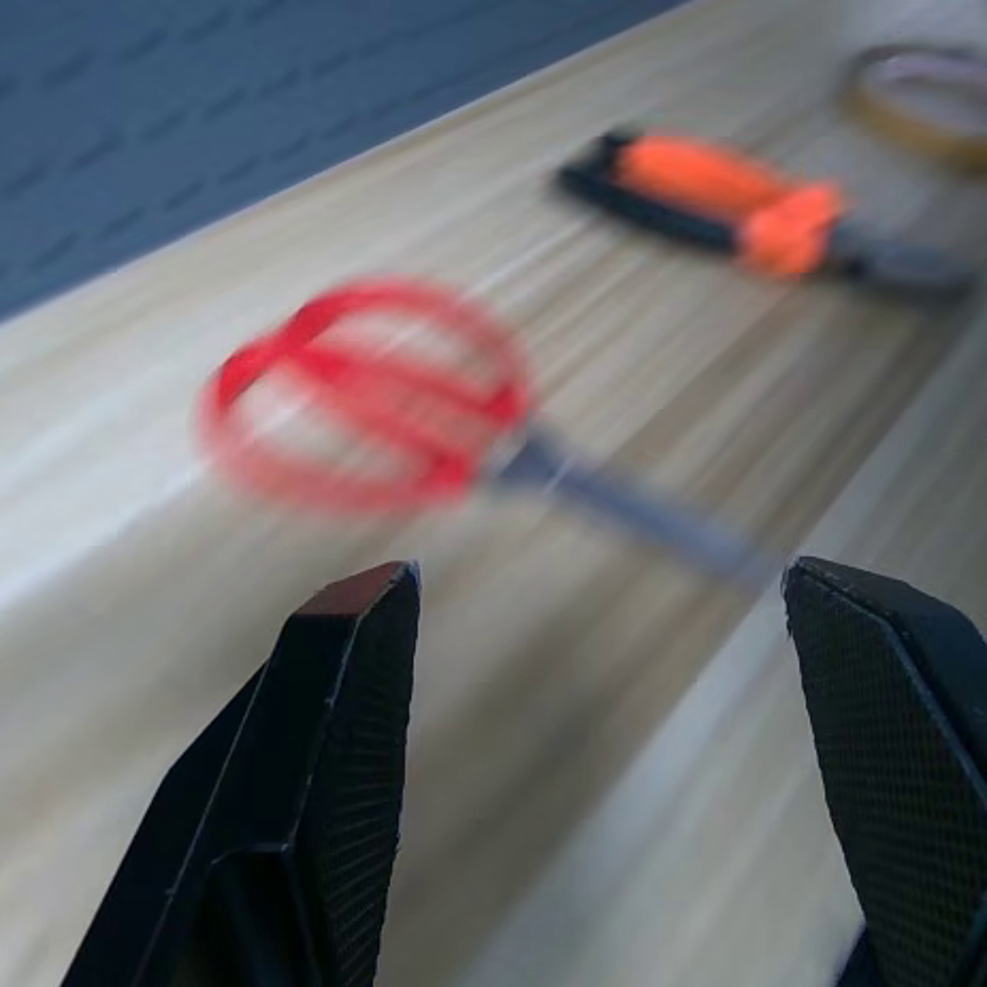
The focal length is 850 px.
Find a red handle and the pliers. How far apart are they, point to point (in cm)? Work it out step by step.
Red handle: at (363, 389), depth ≈ 25.3 cm
Pliers: at (685, 190), depth ≈ 32.8 cm
Offset across the image ≈ 14.2 cm
Depth offset = 32.8 - 25.3 = 7.5 cm
Straight-line distance = √(offset across the image² + depth offset²) = √(14.2² + 7.5²) = 16.1 cm
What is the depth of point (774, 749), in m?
0.183
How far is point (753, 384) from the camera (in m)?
0.264
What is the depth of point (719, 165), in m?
0.323
